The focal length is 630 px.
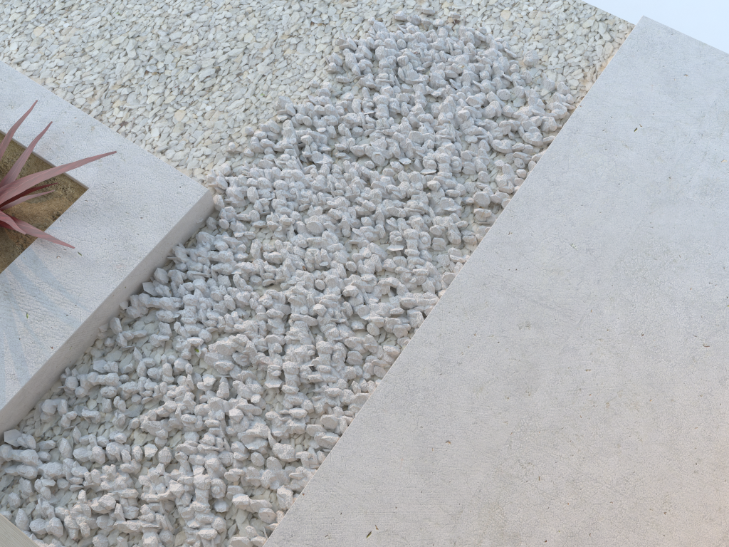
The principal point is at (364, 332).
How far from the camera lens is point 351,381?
1.94 metres

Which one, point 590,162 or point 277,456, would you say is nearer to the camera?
point 277,456

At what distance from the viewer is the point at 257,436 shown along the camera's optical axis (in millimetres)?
1844

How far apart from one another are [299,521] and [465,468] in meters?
0.49

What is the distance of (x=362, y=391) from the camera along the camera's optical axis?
6.31 ft

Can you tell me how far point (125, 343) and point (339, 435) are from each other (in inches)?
28.9

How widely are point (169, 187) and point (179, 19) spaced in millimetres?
904

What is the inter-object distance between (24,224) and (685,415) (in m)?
2.12

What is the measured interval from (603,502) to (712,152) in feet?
4.34

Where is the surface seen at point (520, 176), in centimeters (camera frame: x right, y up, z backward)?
(55, 55, -222)

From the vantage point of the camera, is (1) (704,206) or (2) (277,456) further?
(1) (704,206)

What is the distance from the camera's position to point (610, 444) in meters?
1.81

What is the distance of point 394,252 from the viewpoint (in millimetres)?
2117

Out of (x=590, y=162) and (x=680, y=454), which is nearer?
(x=680, y=454)

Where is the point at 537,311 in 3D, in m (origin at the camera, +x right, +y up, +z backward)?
(0.54, 0.07, -1.97)

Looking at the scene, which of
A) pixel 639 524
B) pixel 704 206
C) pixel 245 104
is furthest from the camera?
pixel 245 104

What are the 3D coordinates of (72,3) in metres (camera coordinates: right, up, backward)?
(-1.19, 1.34, -2.56)

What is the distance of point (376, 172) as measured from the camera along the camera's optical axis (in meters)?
2.20

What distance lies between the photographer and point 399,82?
2.40 m

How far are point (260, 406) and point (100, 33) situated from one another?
1.70m

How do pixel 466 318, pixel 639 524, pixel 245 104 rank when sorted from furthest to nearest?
pixel 245 104, pixel 466 318, pixel 639 524

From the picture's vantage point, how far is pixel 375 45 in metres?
2.43

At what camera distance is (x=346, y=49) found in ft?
7.97
